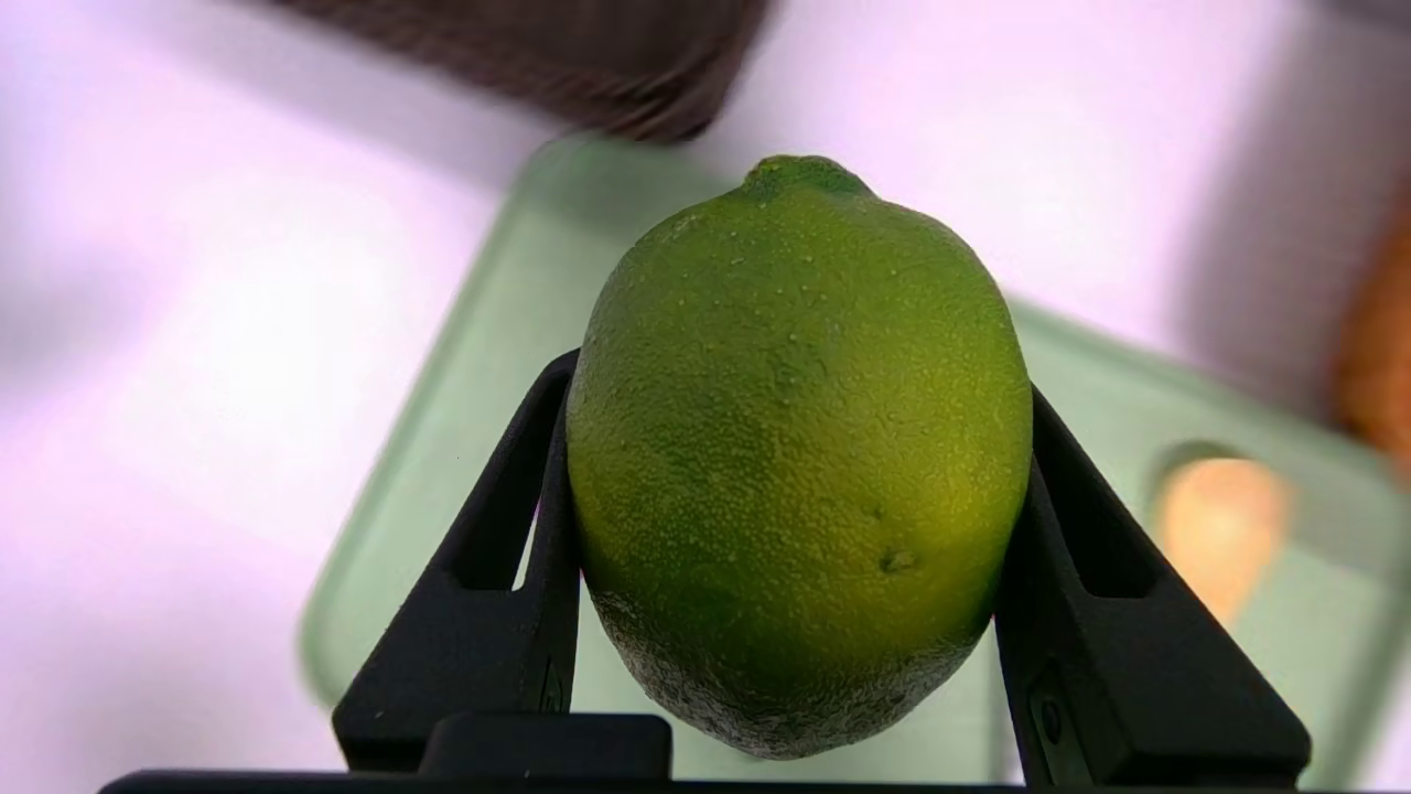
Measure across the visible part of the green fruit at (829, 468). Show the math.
Actual span: about 5.7 cm
Edge pixels: (569, 395), (1014, 520)
Span in pixels = sqrt((1014 - 569)^2 + (520 - 395)^2) = 462 px
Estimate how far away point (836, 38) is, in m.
0.316
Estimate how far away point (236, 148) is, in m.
0.336
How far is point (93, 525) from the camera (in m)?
0.323
